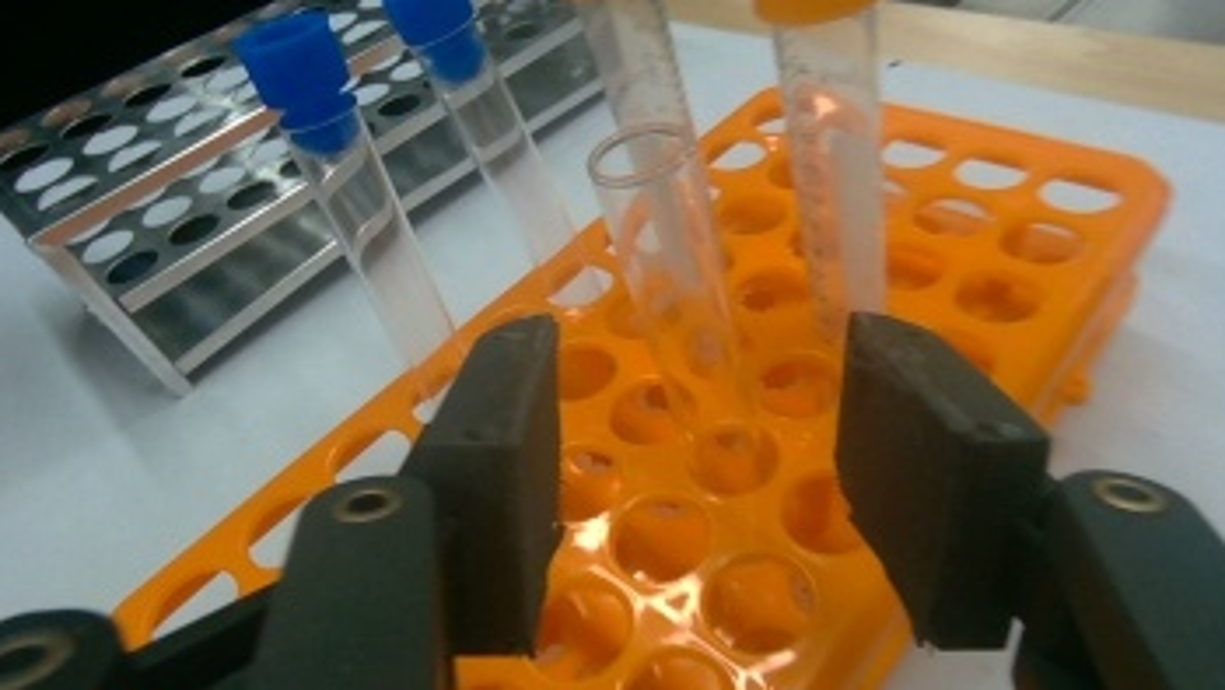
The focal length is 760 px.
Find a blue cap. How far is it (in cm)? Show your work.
Location: (288, 50)
Edge pixels: (266, 103), (344, 64)
Apparent size = √((344 - 266)² + (103 - 64)²) = 87 px
Physical size ≈ 1.4 cm
Depth = focal length · physical size / apparent size = 760 · 1.4 / 87 = 12.2 cm
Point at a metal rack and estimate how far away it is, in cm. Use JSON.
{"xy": [138, 180], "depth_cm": 23.7}
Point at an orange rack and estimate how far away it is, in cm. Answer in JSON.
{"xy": [726, 632], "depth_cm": 12.8}
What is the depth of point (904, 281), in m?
0.183
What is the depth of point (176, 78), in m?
0.287
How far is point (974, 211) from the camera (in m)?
0.191
